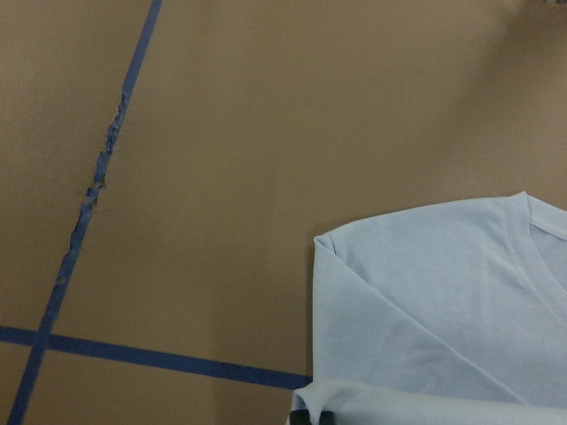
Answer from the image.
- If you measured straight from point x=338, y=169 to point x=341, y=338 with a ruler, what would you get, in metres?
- About 0.133 m.
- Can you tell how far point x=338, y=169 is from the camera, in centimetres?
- About 33.3 cm.
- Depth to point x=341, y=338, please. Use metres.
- About 0.275 m.
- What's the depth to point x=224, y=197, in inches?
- About 12.7 in.
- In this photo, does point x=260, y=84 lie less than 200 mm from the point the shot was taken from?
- No.
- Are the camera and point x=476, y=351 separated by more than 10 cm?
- Yes.
